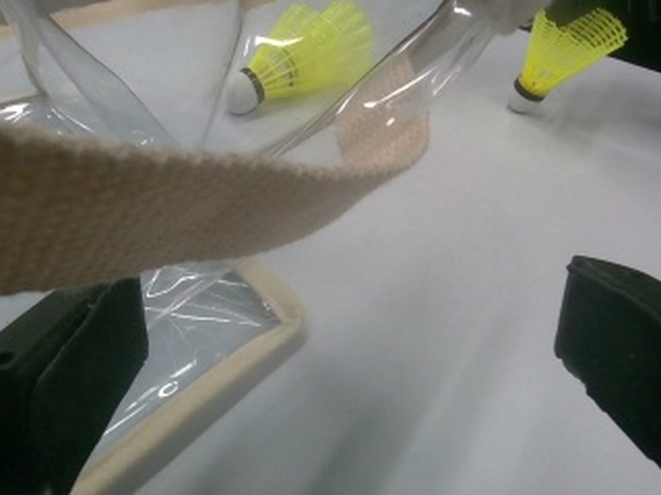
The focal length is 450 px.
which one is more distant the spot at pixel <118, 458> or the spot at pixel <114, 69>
the spot at pixel <114, 69>
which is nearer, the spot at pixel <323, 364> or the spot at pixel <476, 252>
the spot at pixel <323, 364>
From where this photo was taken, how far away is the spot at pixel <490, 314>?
0.206m
